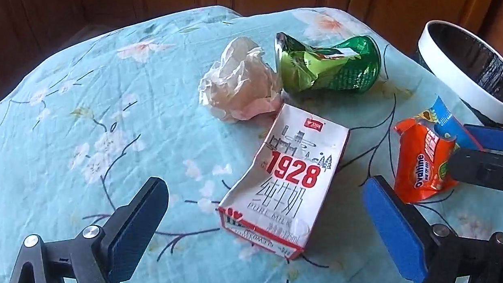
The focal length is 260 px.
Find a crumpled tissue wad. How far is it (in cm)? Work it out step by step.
Location: (238, 86)
Endpoints: (220, 119), (264, 62)
Apparent size = √((264 − 220)² + (119 − 62)²) = 72 px
Physical size ≈ 5.5 cm
Distance = focal length × physical size / apparent size = 260 × 5.5 / 72 = 19.9 cm
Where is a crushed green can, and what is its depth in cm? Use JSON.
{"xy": [328, 68], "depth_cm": 20.1}
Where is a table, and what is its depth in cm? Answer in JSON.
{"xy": [60, 155], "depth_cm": 17.6}
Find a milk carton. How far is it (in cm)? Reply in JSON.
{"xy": [287, 180], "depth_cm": 14.6}
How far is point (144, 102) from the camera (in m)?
0.226
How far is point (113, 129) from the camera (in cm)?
20.1
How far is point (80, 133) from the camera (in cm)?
19.5
